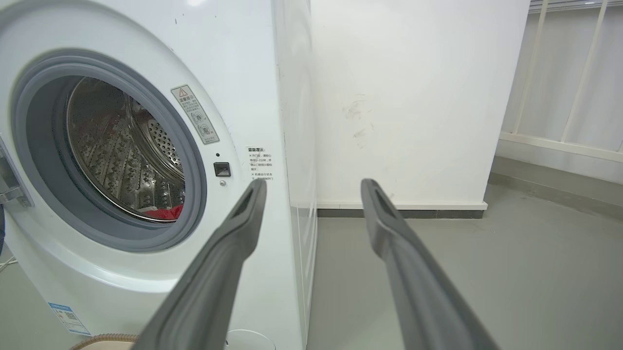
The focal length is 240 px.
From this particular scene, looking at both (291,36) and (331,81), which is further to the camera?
(331,81)

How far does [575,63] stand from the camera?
1039 mm

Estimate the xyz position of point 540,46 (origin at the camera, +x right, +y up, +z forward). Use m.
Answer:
(1.112, 0.600, 1.112)

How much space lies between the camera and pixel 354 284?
73.2 centimetres

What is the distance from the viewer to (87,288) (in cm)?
47.3

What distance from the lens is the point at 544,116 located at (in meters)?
1.174

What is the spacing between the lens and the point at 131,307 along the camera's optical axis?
0.485m

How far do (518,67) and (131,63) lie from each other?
1.579 meters

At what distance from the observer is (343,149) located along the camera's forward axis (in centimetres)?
94.9

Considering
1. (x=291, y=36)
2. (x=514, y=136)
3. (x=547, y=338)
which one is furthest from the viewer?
(x=514, y=136)

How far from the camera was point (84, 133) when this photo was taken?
0.531 m

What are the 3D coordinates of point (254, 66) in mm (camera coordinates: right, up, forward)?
(-64, 118, 273)

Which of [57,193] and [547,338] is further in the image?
[547,338]

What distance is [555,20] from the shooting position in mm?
1049

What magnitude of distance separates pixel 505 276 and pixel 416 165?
1.486ft

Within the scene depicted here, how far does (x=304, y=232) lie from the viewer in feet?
1.641

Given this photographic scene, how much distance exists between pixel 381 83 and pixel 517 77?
88.5 cm

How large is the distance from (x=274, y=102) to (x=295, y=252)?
0.239 m

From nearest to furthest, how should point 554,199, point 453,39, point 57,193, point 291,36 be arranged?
point 291,36 → point 57,193 → point 453,39 → point 554,199

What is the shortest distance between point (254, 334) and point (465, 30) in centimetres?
101.8

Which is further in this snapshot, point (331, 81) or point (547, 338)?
point (331, 81)

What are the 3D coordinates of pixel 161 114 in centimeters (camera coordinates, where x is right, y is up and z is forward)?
(-20.3, 7.7, 32.5)

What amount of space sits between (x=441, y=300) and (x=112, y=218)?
61.0cm
